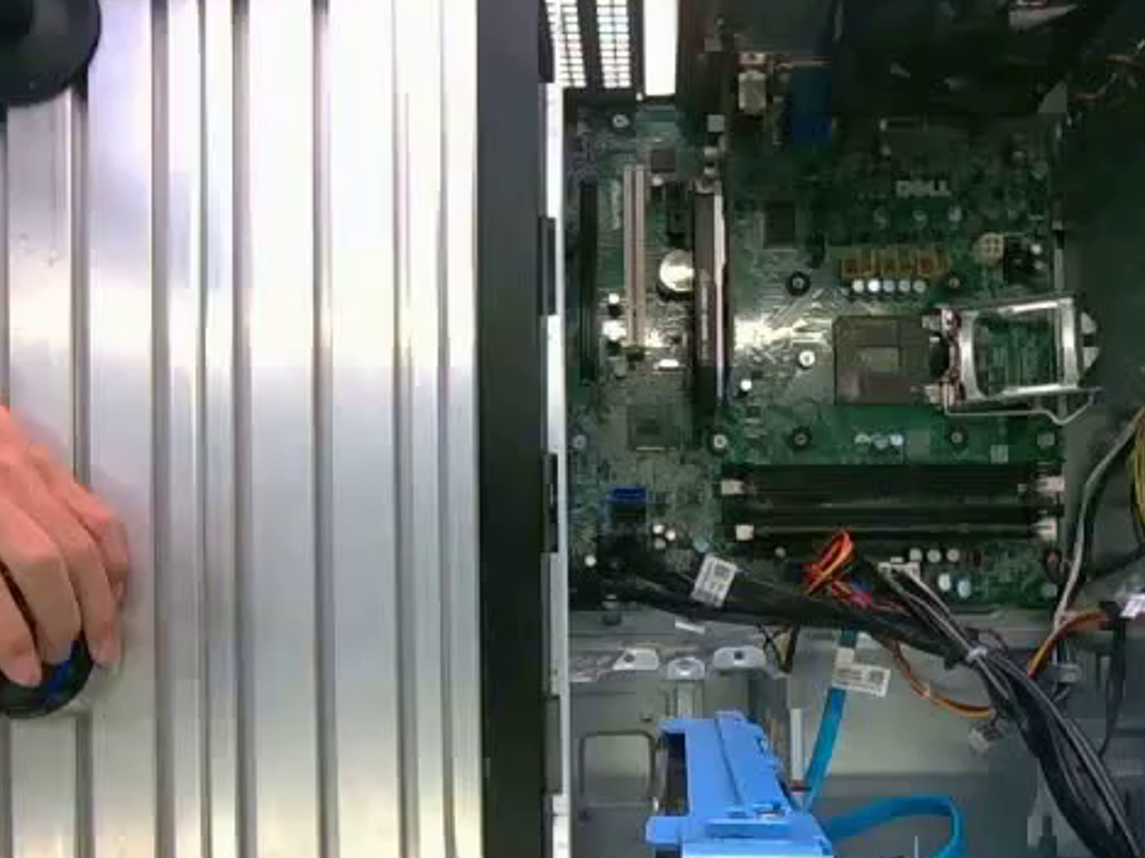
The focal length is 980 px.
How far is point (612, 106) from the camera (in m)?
0.465
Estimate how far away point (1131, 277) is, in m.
0.408
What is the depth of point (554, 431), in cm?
30.9
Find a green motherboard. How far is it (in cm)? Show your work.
Location: (867, 233)
Edge pixels: (799, 563), (822, 143)
Span in the image = sqrt((822 - 799)^2 + (563 - 143)^2) = 421 px
True span: about 20.3 cm
Depth = focal length * true span / span in the image = 980 * 20.3 / 421 = 47.3 cm
